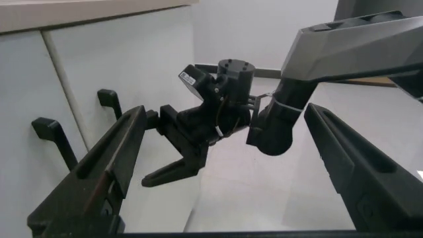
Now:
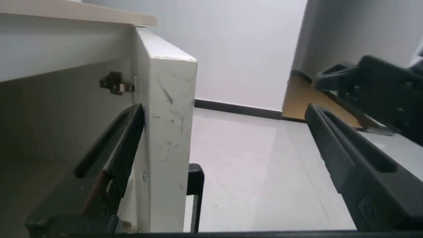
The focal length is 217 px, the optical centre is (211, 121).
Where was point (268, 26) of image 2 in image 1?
out of view
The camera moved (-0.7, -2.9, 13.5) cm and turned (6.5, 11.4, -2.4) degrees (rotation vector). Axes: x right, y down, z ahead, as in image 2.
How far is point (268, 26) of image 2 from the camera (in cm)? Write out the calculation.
Same point in image 1: out of view, so can't triangulate
Depth by eye ~ 135.2 cm
